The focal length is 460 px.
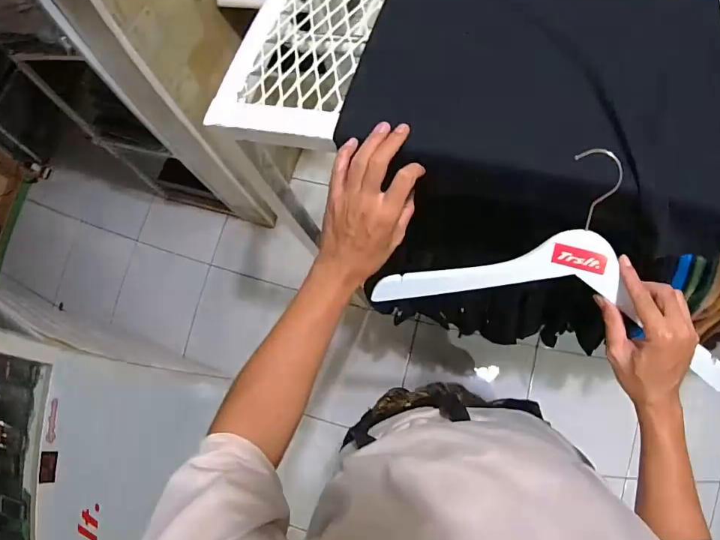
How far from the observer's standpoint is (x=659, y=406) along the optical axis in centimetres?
36.6

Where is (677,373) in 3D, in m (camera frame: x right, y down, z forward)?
(0.298, 0.109, 0.361)

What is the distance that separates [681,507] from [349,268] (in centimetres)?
42.5

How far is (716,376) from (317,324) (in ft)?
1.444

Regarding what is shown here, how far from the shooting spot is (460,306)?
0.815 meters

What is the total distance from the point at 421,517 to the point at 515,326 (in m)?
0.609

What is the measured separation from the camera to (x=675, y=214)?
15.87 inches

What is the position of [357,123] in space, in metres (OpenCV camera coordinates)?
(-0.006, -0.153, 0.473)

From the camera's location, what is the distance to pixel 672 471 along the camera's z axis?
352 millimetres

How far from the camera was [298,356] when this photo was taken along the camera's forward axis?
1.476 feet

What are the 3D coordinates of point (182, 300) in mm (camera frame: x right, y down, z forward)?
(-683, 124, 1668)

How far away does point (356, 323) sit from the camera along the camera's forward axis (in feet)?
4.928

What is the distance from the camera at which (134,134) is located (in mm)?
1397

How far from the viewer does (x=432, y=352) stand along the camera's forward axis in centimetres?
147.3

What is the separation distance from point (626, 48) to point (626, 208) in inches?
8.36

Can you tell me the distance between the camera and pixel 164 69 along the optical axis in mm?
914

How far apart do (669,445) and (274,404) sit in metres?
0.389
